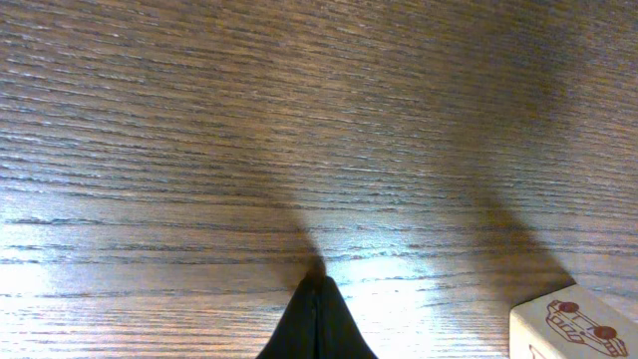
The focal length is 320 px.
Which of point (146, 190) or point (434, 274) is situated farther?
point (434, 274)

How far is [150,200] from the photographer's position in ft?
0.261

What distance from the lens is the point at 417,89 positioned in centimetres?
8.5

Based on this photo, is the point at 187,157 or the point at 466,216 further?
the point at 466,216

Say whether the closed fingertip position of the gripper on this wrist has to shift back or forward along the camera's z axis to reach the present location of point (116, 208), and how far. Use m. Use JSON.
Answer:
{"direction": "back", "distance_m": 0.017}

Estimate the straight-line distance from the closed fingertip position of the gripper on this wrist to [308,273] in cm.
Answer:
0.7

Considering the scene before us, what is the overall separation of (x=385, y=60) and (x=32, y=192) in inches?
3.50

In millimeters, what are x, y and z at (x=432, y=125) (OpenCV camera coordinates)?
(31, -15, 89)

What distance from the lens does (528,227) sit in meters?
0.108

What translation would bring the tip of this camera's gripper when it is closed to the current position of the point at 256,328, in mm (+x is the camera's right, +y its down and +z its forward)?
(-18, 12, 3)

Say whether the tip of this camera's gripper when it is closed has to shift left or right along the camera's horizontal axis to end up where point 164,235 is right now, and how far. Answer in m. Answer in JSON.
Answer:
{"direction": "left", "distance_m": 0.039}

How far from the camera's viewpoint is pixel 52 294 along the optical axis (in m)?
0.082

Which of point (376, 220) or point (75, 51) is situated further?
point (376, 220)

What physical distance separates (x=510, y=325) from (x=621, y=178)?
65 mm

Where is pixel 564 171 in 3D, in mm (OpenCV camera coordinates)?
(79, -3, 104)

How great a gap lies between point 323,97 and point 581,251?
0.113 meters

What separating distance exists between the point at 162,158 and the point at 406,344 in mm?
100

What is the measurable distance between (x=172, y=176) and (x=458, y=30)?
0.081 m

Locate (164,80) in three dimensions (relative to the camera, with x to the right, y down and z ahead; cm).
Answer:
(-3.5, -2.2, 7.2)

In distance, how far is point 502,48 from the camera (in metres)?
0.086

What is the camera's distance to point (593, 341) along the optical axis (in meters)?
0.102

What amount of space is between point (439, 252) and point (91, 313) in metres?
0.102

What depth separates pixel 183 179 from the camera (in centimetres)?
8.0

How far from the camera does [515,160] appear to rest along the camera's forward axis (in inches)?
3.88

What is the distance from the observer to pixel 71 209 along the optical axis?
0.076 metres
